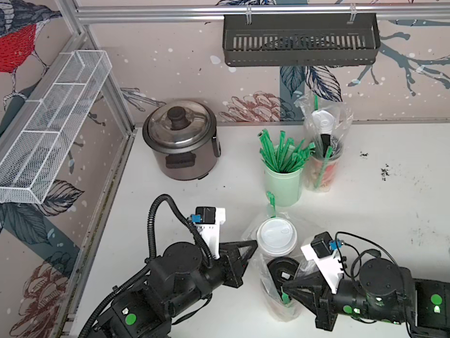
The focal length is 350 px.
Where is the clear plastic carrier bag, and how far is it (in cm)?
(327, 121), 99.2 cm
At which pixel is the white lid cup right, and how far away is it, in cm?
(325, 119), 99.6 cm
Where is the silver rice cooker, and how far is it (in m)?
(184, 140), 0.939 m
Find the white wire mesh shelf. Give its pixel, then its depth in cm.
(78, 74), 93.1 cm
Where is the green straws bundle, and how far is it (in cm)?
(285, 156), 98.0 cm
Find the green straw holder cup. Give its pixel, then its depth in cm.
(288, 185), 96.4 cm
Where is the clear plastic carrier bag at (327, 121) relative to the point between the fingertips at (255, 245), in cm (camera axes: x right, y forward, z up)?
18.4, 28.6, 27.5
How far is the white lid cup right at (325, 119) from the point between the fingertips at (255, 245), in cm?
44.0
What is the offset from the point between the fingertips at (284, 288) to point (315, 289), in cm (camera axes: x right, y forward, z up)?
5.1, -5.5, 1.8
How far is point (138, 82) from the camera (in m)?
1.157
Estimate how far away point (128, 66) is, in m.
1.091
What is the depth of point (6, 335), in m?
0.740
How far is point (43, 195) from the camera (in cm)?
68.0
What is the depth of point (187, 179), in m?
1.068
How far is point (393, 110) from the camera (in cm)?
124.0
